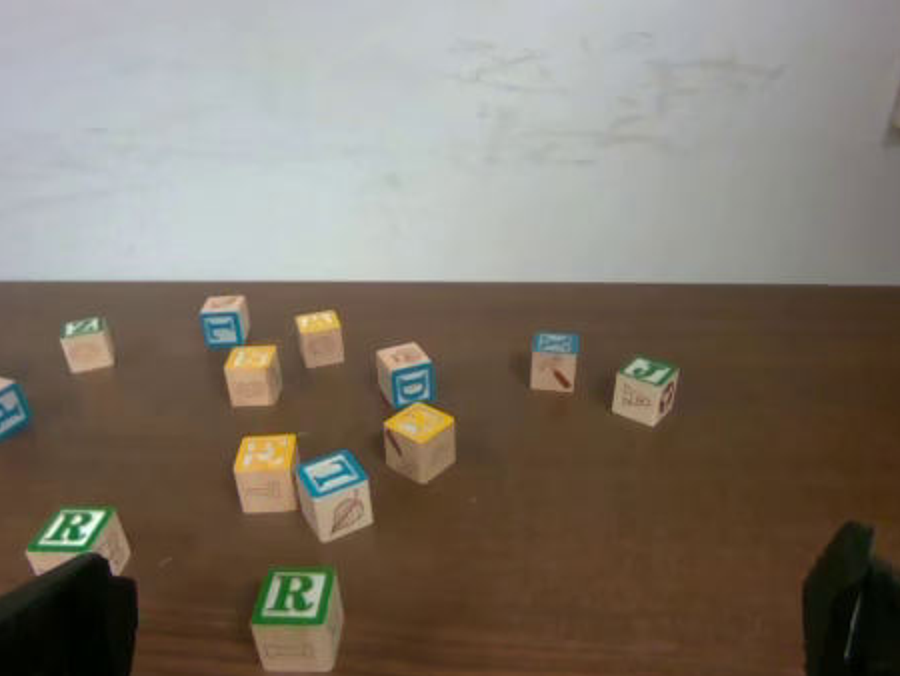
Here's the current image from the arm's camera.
How far back from the lens is the green-bordered cube at (295, 623)?
1: 16.8 centimeters 2: 25.7 centimeters

2

How wide does the hand have to open to take the yellow-faced cube at (419, 431)?
1: 1.4 centimeters 2: 2.0 centimeters 3: 3.9 centimeters 4: 2.8 centimeters

3

